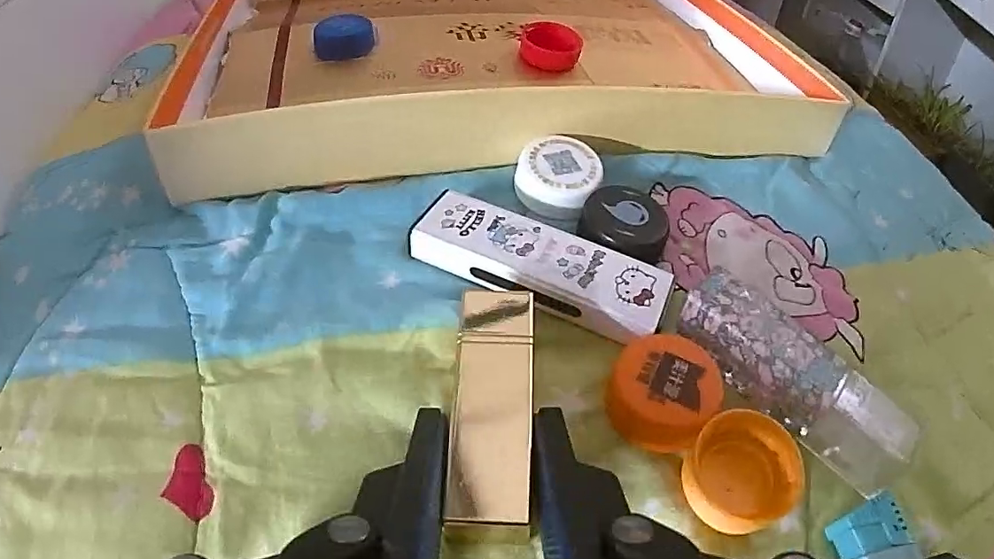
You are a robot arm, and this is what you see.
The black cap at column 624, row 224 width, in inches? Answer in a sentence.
I'd put it at 1.1 inches.

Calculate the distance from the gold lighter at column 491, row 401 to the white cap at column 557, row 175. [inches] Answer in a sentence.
The distance is about 3.5 inches.

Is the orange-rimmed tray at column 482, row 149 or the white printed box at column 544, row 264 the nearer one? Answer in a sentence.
The white printed box sits closer.

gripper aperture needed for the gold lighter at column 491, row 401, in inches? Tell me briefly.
0.7 inches wide.

